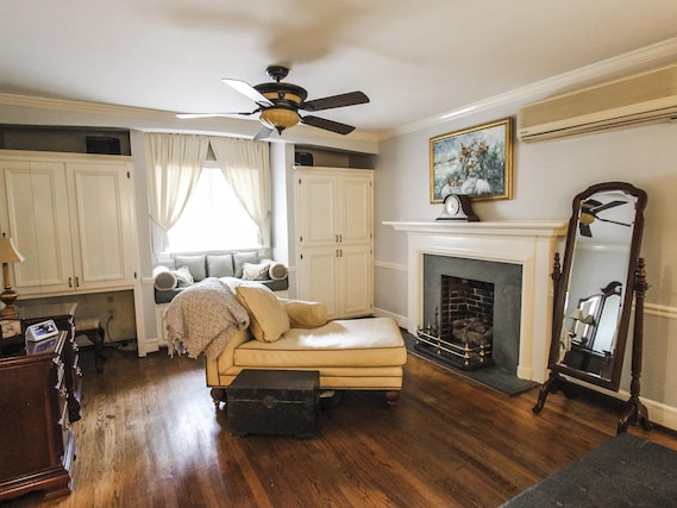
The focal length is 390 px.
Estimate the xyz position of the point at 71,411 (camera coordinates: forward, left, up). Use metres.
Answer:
(2.79, 1.89, -1.11)

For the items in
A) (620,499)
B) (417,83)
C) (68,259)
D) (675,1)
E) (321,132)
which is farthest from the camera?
(321,132)

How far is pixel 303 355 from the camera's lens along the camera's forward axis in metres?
2.84

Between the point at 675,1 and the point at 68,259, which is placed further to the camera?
the point at 68,259

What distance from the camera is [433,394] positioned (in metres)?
3.12

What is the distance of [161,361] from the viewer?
3951 mm

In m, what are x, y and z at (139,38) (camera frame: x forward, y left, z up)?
(2.28, 1.16, 1.25)

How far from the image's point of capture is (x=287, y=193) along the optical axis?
4716 mm

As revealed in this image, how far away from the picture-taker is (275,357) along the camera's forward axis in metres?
2.83

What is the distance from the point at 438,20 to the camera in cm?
209

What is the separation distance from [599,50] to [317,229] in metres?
3.28

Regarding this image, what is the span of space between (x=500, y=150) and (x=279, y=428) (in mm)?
2955

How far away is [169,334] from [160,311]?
1560 mm

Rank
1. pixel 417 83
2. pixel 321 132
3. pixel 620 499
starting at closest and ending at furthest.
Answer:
pixel 620 499
pixel 417 83
pixel 321 132

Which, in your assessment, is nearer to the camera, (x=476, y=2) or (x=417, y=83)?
(x=476, y=2)

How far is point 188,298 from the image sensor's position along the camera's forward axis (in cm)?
283

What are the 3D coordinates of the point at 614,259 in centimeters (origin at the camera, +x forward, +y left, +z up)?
(267, -191, -4)

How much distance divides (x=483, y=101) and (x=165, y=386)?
380cm

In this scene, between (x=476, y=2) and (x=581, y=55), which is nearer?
(x=476, y=2)

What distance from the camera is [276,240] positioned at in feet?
16.6

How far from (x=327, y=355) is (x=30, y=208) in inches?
120

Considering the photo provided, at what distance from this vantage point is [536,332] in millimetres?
3265

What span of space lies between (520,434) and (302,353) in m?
1.55
